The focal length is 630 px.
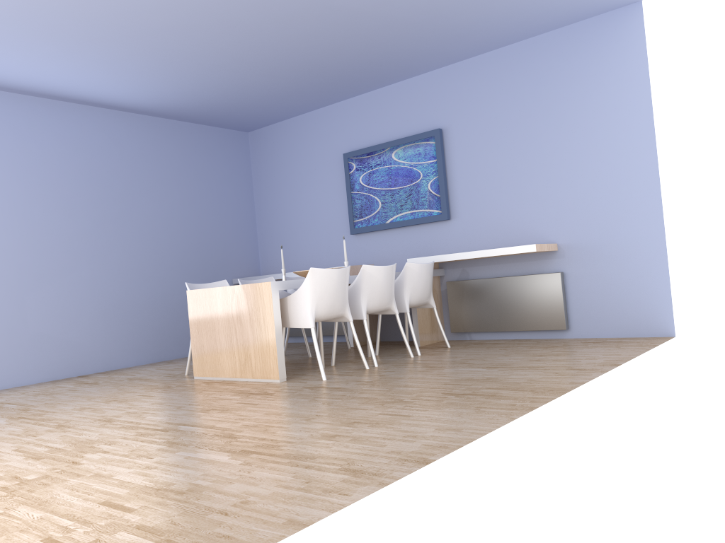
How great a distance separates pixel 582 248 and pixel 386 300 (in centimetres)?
178

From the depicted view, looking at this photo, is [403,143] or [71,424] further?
[403,143]

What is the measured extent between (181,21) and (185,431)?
309cm

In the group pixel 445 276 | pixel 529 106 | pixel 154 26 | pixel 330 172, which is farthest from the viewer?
pixel 330 172

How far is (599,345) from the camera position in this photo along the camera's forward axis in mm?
4875

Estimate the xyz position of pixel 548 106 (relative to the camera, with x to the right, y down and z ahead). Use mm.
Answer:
(1637, -1456, 5531)

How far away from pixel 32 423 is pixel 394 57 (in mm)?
4194

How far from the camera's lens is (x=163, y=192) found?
696cm

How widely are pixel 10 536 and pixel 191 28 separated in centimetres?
395

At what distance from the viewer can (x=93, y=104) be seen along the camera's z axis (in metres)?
6.34

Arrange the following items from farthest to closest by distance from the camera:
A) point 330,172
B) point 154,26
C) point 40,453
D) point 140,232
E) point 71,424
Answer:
1. point 330,172
2. point 140,232
3. point 154,26
4. point 71,424
5. point 40,453

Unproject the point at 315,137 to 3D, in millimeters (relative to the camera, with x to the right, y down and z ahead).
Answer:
(-547, -1557, 7288)

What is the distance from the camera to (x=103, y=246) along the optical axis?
6.37 meters

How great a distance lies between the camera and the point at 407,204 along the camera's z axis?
644 centimetres

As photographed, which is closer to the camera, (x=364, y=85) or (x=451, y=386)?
(x=451, y=386)

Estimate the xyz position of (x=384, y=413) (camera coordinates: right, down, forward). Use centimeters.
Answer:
(11, 70, 307)

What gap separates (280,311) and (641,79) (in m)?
3.42

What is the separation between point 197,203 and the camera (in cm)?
732

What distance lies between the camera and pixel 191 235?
721 centimetres

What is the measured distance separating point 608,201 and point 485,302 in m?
1.43

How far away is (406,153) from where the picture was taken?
642cm

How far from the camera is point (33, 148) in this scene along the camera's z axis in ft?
19.4

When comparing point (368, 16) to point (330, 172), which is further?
point (330, 172)
